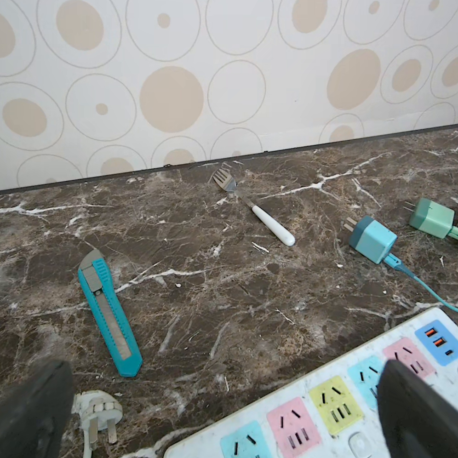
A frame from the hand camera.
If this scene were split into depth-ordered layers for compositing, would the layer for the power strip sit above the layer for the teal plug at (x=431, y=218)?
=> yes
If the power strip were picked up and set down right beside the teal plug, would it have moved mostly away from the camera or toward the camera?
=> away from the camera
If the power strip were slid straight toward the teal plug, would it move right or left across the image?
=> right
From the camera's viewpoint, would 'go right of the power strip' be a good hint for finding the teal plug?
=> yes
